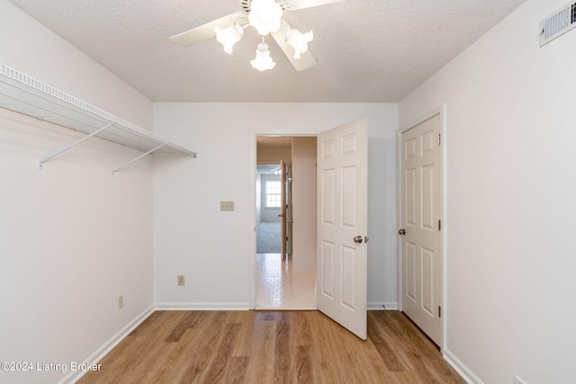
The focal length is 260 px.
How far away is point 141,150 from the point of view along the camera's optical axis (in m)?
2.62

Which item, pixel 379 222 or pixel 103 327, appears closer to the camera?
pixel 103 327

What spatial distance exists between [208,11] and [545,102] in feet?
6.04

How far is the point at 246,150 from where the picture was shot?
2.94m

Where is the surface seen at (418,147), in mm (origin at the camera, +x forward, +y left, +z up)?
(2484, -1265, 435)

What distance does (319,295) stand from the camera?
112 inches

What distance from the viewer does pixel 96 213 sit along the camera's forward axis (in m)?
2.04

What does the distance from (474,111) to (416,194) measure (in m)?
0.95

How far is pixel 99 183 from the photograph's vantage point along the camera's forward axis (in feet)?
6.77

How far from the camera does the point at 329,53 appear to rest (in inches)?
74.7

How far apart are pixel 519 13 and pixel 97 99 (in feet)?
9.41

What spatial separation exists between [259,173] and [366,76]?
9168 millimetres

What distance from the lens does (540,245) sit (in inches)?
52.0

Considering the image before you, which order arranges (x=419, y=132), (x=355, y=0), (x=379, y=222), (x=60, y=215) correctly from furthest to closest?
(x=379, y=222), (x=419, y=132), (x=60, y=215), (x=355, y=0)

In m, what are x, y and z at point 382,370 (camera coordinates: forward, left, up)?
(1.90, -0.70, -1.32)

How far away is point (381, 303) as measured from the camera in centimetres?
293

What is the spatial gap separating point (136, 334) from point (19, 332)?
109cm

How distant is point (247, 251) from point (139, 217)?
118cm

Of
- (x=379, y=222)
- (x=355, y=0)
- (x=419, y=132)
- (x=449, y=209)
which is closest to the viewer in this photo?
(x=355, y=0)

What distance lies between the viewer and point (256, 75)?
89.2 inches

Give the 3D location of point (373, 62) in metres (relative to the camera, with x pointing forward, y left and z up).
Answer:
(2.04, -0.67, 1.03)

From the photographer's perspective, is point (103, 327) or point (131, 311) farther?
point (131, 311)

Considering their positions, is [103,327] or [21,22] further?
[103,327]
